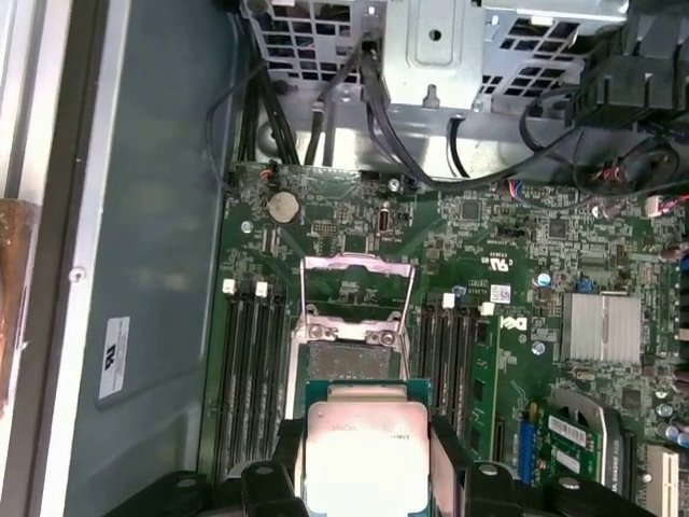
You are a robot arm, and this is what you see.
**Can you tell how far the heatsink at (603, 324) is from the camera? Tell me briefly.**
26.3 centimeters or so.

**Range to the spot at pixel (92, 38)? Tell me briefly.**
Maybe 13.5 centimeters.

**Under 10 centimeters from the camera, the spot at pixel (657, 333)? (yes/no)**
No.

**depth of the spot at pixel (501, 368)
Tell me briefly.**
27.3 centimeters or so.

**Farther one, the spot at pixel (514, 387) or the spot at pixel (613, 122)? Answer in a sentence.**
That would be the spot at pixel (514, 387).

